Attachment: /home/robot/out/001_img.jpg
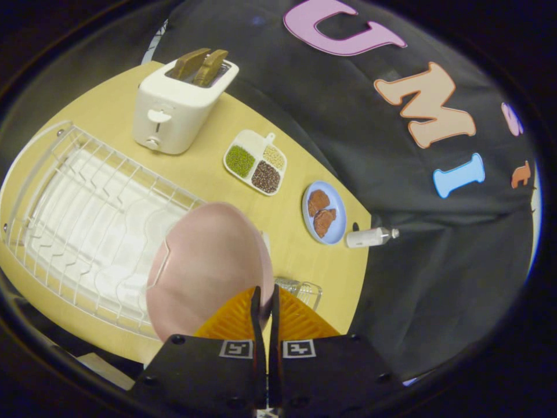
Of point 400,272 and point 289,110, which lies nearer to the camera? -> point 289,110
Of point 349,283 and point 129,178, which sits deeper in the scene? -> point 349,283
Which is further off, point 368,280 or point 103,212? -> point 368,280
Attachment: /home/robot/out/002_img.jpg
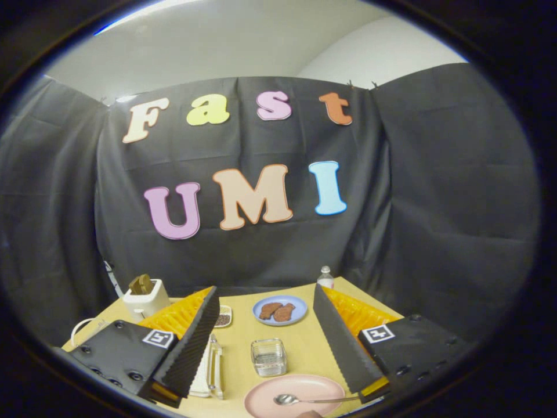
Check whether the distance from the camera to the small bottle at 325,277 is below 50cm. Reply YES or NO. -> NO
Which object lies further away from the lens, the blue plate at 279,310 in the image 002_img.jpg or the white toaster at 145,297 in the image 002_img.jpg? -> the blue plate
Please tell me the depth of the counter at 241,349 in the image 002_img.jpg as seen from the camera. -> about 41.6cm
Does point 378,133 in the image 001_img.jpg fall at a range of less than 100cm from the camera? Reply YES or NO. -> YES
